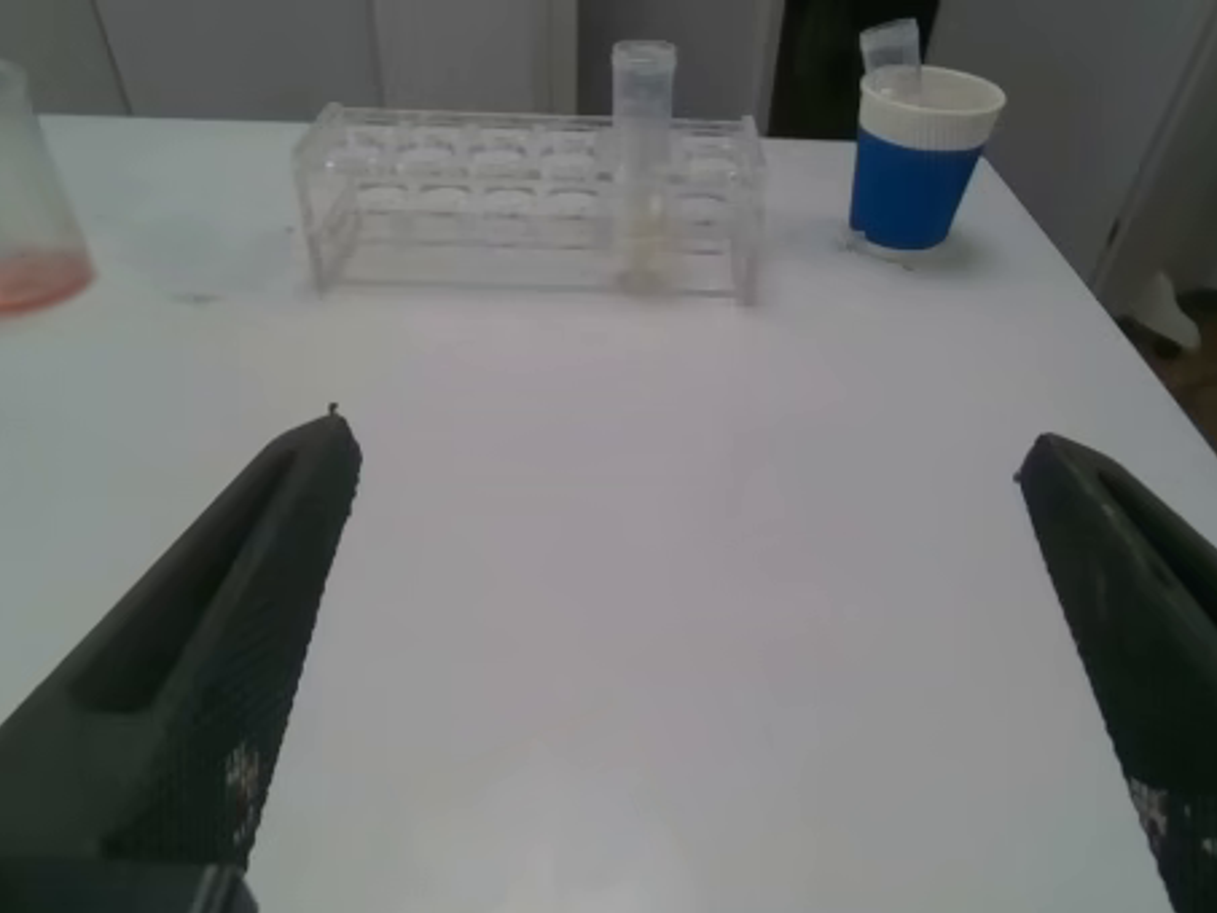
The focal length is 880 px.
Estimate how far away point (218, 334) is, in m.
0.438
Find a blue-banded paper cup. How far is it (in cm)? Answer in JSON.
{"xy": [925, 132], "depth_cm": 45.9}
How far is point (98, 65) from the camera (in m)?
1.300
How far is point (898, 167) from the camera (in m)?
0.478
